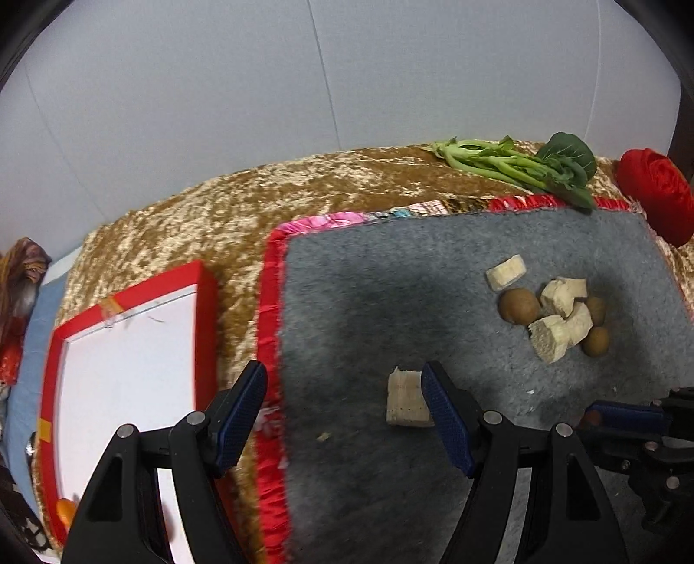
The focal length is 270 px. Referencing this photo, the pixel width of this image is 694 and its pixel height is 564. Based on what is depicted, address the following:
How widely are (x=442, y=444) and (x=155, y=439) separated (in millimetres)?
129

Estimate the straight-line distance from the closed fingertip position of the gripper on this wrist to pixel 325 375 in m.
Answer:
0.016

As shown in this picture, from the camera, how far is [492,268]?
15.2 cm

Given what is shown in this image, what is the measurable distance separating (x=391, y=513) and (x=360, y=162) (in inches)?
11.10

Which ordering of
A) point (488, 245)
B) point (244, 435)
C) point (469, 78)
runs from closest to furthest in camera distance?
point (244, 435) < point (488, 245) < point (469, 78)

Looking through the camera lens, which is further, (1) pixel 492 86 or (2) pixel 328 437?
(1) pixel 492 86

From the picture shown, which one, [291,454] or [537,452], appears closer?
[537,452]

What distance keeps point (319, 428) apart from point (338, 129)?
0.283 metres

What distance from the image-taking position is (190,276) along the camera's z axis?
182 mm

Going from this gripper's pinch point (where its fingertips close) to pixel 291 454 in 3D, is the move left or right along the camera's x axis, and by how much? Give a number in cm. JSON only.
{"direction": "left", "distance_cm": 2.6}

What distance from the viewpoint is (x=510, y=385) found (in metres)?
0.128

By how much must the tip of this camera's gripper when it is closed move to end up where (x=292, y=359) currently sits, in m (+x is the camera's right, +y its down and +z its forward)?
(-0.028, 0.002, 0.015)

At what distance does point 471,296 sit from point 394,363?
0.220ft

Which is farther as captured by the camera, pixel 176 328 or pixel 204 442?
pixel 176 328

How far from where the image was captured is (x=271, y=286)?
0.175 meters

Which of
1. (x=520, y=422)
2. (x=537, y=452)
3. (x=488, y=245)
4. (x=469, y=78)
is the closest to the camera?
(x=537, y=452)

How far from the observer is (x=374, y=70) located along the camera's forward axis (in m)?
0.201

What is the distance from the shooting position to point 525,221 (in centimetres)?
17.8

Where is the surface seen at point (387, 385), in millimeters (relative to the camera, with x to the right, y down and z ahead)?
(23, 48, 135)

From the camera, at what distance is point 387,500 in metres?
0.102

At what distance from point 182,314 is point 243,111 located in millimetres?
216

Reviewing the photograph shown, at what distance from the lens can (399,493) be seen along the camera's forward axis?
104 millimetres

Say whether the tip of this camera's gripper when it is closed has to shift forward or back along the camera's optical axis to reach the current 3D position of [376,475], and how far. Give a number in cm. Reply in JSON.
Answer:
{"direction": "back", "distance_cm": 2.1}

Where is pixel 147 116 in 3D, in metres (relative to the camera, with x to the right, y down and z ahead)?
(-0.227, -0.204, 0.193)

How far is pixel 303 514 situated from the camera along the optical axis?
9.7 cm

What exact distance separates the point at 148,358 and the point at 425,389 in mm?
197

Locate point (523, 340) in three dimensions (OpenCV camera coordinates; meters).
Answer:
(0.113, 0.029, 0.140)
